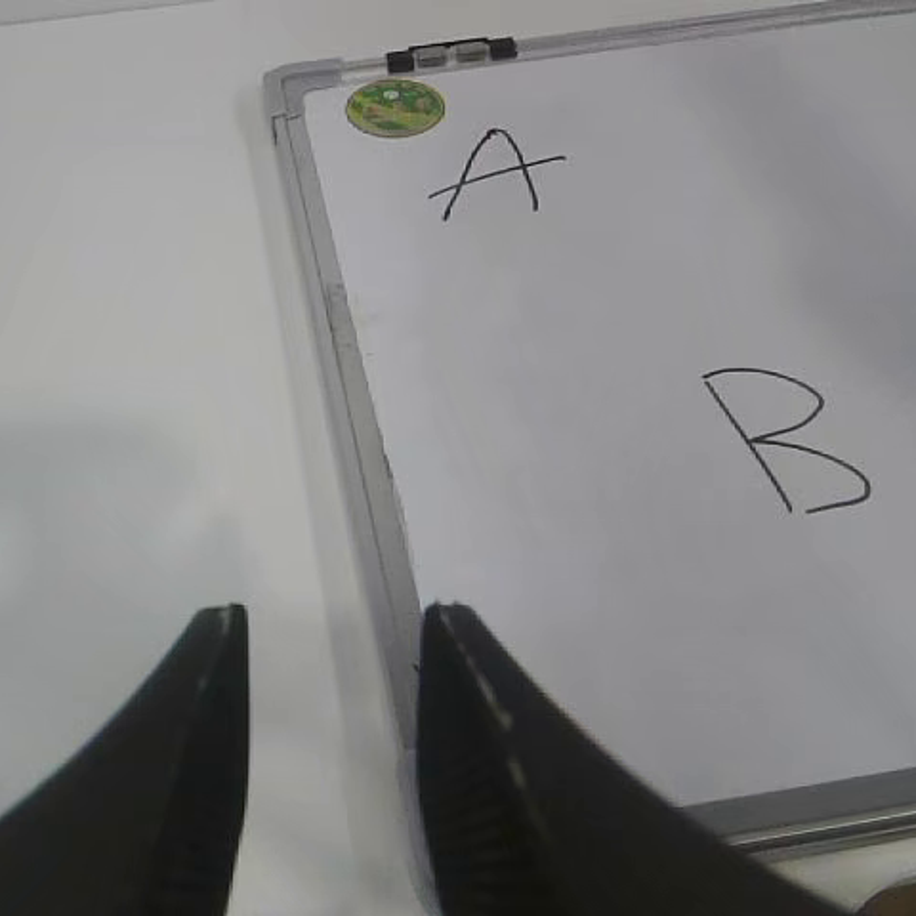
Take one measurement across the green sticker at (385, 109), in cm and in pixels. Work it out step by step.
True size ≈ 5.7 cm
Edge pixels: (346, 109), (443, 109)
Apparent size = 443 - 346 = 97 px
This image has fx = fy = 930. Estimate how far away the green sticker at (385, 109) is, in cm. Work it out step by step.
Depth = focal length * true size / apparent size = 930 * 5.7 / 97 = 54.6 cm
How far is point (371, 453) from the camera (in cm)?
40.3
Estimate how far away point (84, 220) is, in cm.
50.2
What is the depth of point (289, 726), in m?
0.33
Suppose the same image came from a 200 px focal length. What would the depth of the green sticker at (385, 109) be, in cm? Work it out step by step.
Depth = focal length * true size / apparent size = 200 * 5.7 / 97 = 11.8 cm
